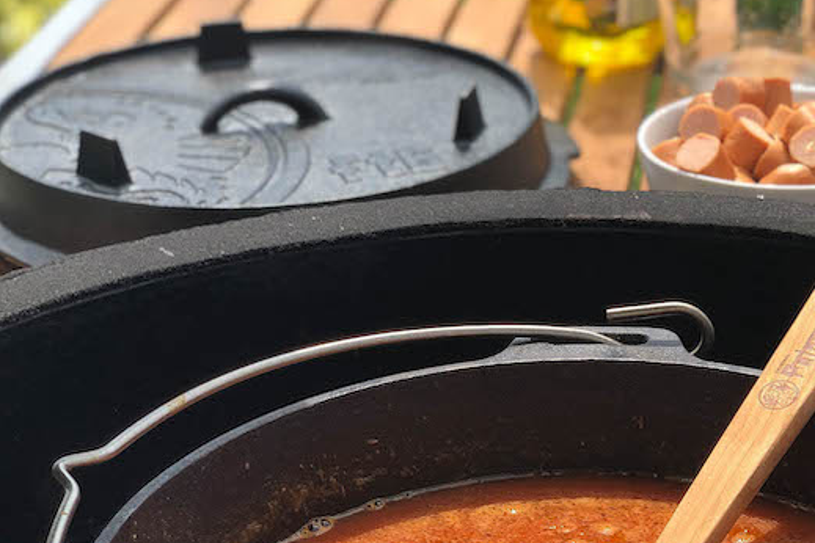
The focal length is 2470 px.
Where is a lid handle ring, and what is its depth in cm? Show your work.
Pixel: (267, 94)
Edges: (203, 116), (319, 102)
Size in pixels = √((319 − 203)² + (116 − 102)²) = 117 px
Physical size ≈ 5.9 cm
Distance = focal length × physical size / size in pixels = 2470 × 5.9 / 117 = 124.6 cm
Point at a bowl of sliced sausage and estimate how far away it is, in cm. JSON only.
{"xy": [792, 146], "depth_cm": 124.8}
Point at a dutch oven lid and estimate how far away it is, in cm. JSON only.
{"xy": [247, 135], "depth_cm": 125.9}
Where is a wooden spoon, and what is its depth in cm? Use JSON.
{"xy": [743, 455], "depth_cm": 98.5}
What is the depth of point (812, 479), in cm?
104.4
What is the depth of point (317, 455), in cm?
102.1
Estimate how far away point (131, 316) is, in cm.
105.1
